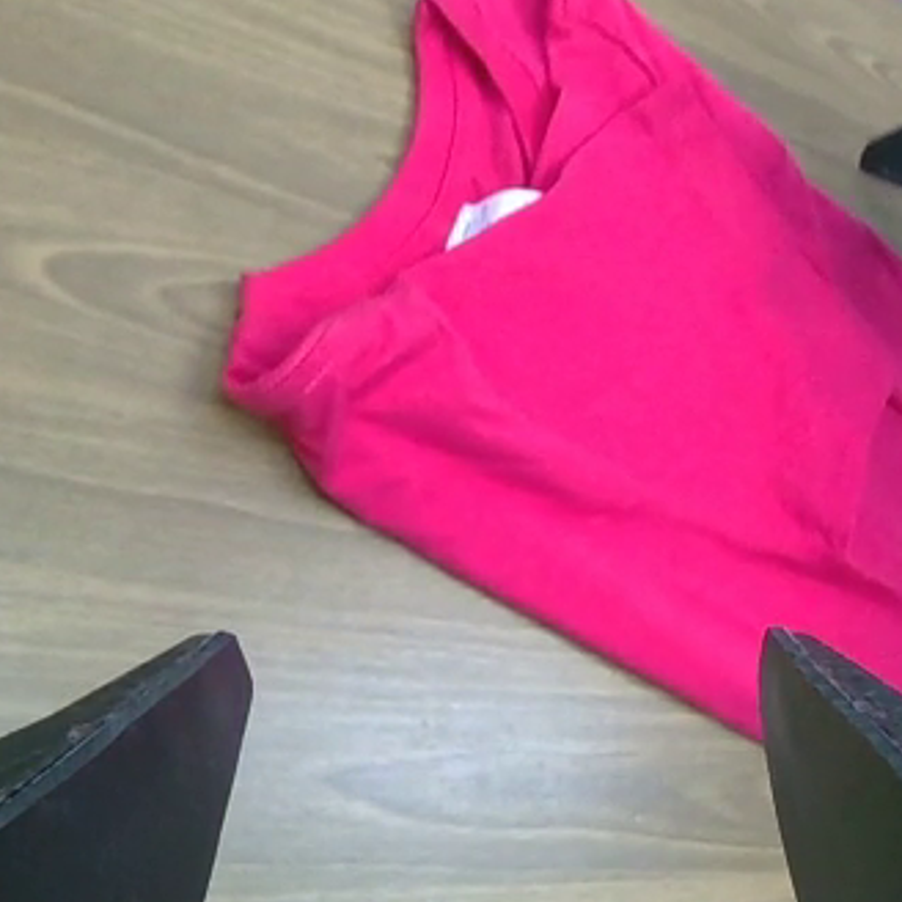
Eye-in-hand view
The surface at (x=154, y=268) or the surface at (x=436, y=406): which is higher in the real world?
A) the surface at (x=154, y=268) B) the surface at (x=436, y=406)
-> B
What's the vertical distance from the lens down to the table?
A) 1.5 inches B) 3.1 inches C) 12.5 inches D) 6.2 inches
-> C
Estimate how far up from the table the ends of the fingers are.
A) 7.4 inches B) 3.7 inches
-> A
